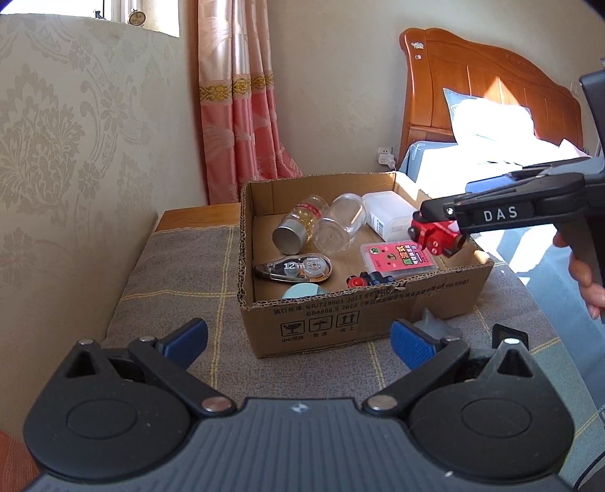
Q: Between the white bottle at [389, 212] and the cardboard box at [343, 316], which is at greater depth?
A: The more distant is the white bottle.
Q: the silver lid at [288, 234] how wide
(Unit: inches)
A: The silver lid at [288, 234]: about 1.7 inches.
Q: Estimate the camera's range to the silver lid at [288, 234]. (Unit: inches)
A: 13.2 inches.
